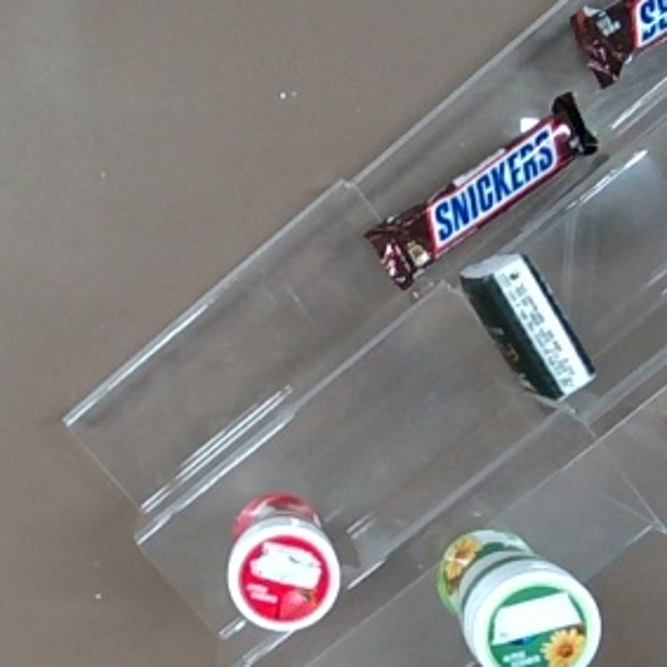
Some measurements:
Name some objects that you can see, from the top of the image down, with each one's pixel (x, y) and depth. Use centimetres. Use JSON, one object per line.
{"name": "chocolate candy bar", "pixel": [408, 241], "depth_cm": 51.4}
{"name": "chocolate candy bar", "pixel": [507, 293], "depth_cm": 42.6}
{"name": "white red-labeled container", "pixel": [284, 573], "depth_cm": 40.2}

